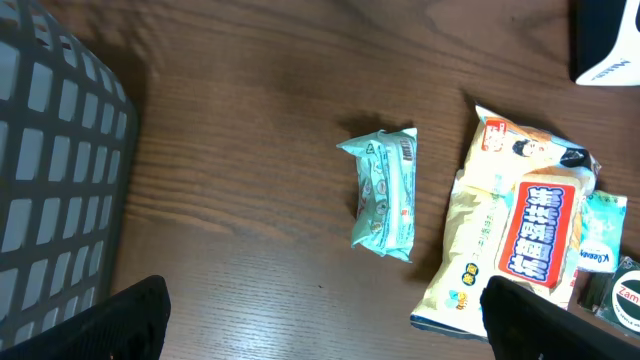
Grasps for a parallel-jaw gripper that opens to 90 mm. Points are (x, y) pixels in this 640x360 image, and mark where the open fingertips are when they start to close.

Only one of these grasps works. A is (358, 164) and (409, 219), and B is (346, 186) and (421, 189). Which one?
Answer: B

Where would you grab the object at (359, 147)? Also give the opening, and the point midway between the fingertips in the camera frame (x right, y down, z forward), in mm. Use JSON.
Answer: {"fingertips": [[347, 189], [420, 194]], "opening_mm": 71, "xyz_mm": [58, 11, 309]}

